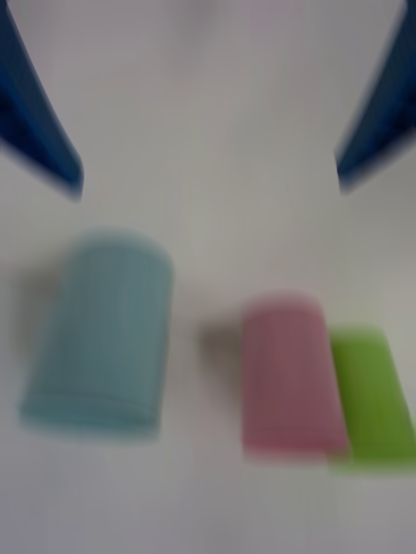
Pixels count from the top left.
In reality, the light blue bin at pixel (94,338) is 14.3 cm wide.
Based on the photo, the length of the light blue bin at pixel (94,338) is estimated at 26.5 cm.
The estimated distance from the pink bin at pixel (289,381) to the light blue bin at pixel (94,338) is 28.6 cm.
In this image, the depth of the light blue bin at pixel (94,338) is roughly 36.6 cm.
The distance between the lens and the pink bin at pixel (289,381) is 49.4 cm.
